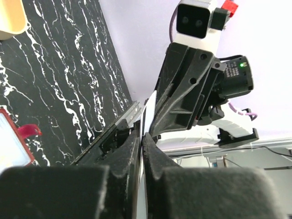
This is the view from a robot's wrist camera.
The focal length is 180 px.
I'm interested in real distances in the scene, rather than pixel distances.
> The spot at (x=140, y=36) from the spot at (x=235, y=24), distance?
35.8 cm
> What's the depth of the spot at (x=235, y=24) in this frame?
63.9 cm
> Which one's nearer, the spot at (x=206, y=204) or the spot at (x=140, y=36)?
the spot at (x=206, y=204)
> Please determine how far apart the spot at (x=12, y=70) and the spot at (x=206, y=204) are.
38.6 cm
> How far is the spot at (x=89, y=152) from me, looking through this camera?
47.0 cm
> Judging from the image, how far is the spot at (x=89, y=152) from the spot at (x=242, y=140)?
42.4 cm
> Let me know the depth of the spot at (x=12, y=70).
31.6 cm
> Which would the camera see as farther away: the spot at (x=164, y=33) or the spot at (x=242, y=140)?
the spot at (x=164, y=33)
